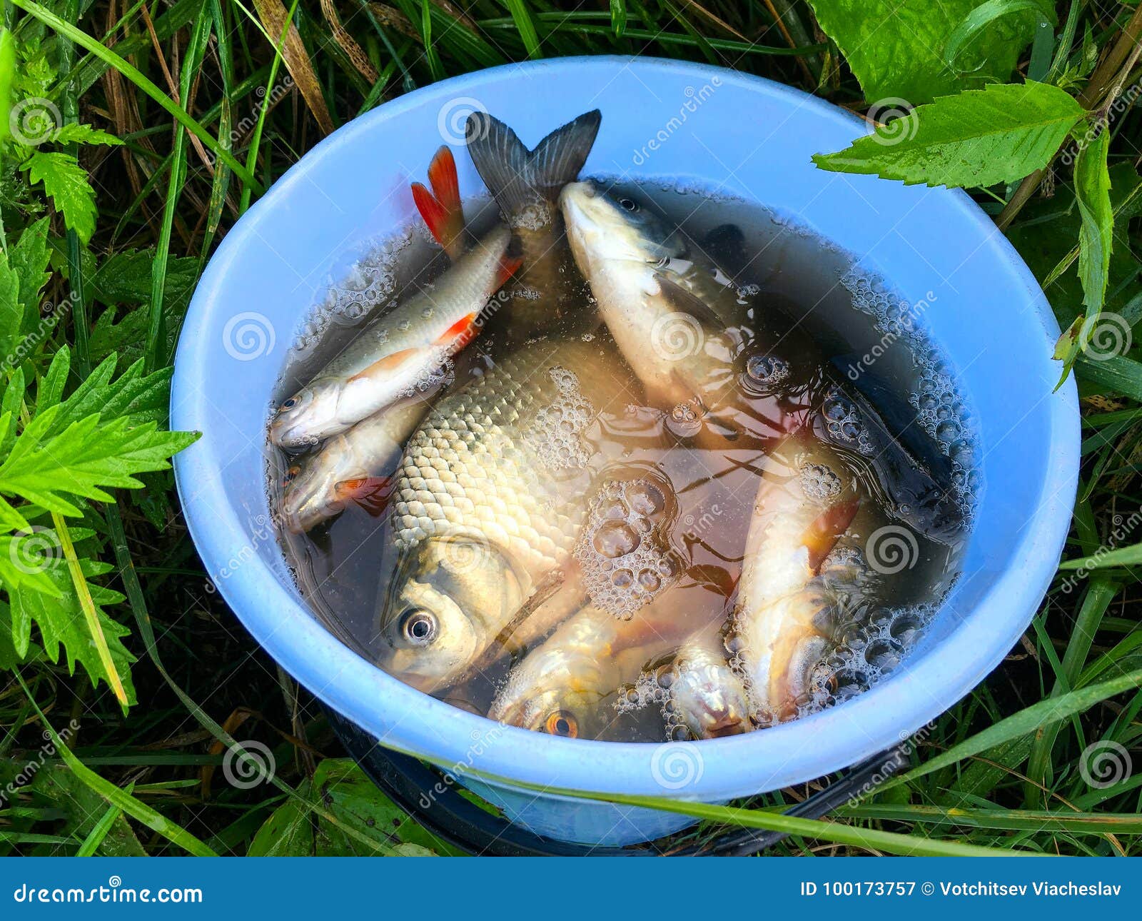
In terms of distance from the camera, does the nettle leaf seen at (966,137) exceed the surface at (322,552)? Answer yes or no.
no
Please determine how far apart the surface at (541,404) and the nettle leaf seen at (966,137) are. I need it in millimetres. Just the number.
168
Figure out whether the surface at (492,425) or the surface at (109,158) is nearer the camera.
surface at (492,425)
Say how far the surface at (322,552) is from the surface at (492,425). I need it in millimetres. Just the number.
74
